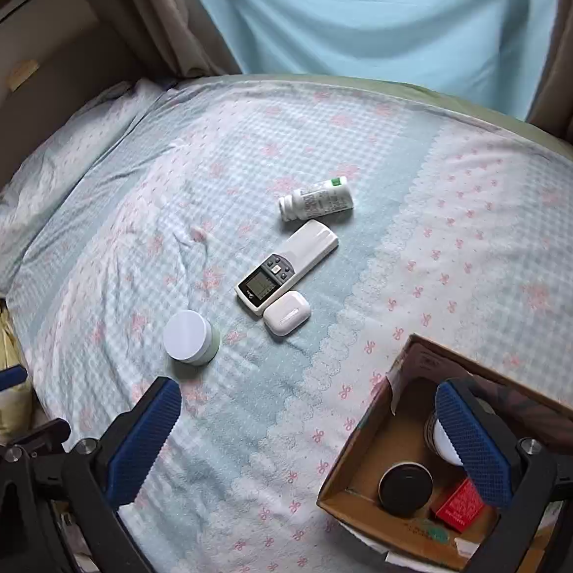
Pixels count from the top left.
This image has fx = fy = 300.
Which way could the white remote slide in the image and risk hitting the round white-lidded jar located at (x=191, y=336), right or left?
Left.

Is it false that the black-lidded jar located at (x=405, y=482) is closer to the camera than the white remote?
No.

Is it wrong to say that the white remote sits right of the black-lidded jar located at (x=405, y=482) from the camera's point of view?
Yes.

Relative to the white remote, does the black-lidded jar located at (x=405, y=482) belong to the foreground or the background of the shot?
The foreground.

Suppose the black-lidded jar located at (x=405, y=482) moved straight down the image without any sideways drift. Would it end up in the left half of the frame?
No.

